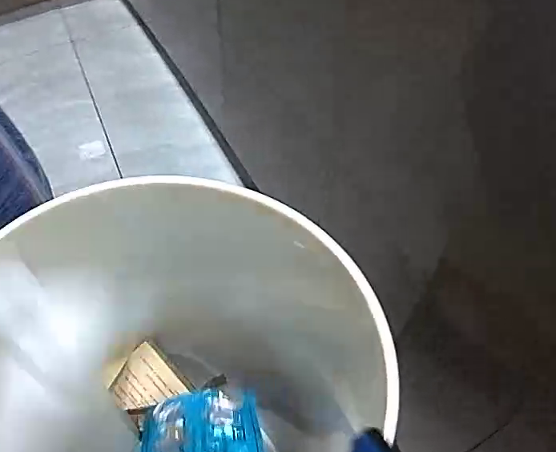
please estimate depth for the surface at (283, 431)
It's 10.0 inches away.

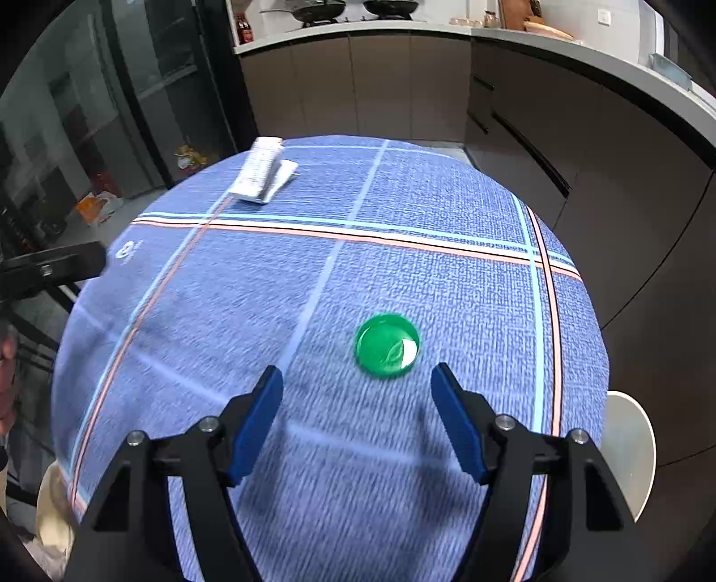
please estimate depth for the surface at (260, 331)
It's 6.9 inches away.

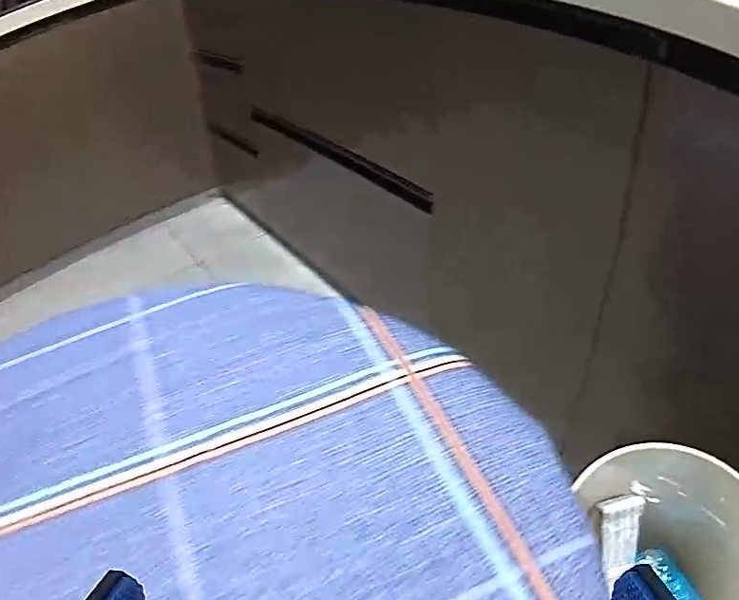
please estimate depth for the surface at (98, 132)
It's 58.7 inches away.

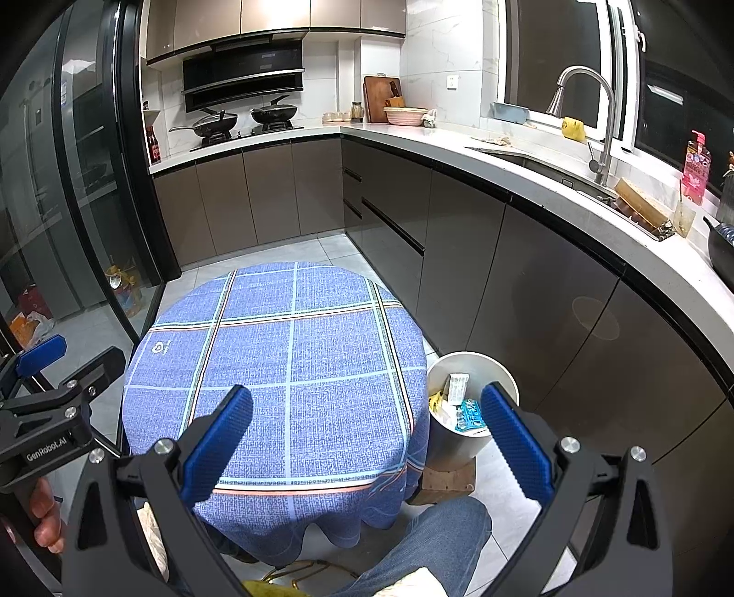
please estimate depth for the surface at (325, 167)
It's 65.7 inches away.

